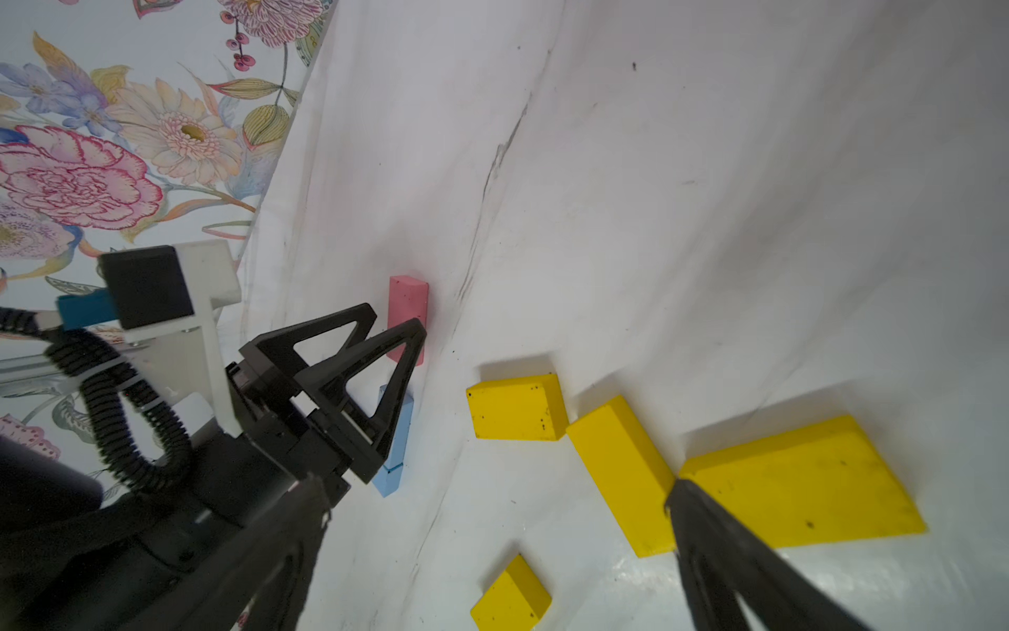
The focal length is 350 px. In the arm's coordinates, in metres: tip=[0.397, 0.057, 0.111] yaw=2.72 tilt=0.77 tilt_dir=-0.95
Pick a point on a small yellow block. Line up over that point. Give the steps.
Small yellow block: pixel (516, 408)
Where the gripper would land: (620, 404)
Gap right in the image: about -0.058 m
Gap up in the image: about -0.016 m
Image right, in the arm's axes = (cos(yaw), sin(yaw)) = (cos(2.72), sin(2.72)) = (-0.912, 0.409)
Image up, in the arm's axes = (-sin(yaw), cos(yaw)) = (-0.409, -0.912)
Move = gap right * image right + gap up * image up = -0.058 * (-0.912, 0.409) + (-0.016) * (-0.409, -0.912) = (0.059, -0.009) m
Goal = tip + move = (0.397, 0.057) + (0.059, -0.009) = (0.456, 0.048) m
Distance to move = sqrt(0.059^2 + (-0.009)^2) = 0.060 m
Lined up before the move (within 0.02 m)? 0.060 >= 0.02, so no
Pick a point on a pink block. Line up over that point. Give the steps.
Pink block: pixel (408, 290)
Where the gripper would land: (620, 404)
Gap right in the image: about -0.159 m
Gap up in the image: about 0.042 m
Image right, in the arm's axes = (cos(yaw), sin(yaw)) = (cos(2.72), sin(2.72)) = (-0.912, 0.409)
Image up, in the arm's axes = (-sin(yaw), cos(yaw)) = (-0.409, -0.912)
Move = gap right * image right + gap up * image up = -0.159 * (-0.912, 0.409) + 0.042 * (-0.409, -0.912) = (0.128, -0.103) m
Goal = tip + move = (0.397, 0.057) + (0.128, -0.103) = (0.525, -0.046) m
Distance to move = sqrt(0.128^2 + (-0.103)^2) = 0.164 m
Lined up before the move (within 0.02 m)? 0.164 >= 0.02, so no
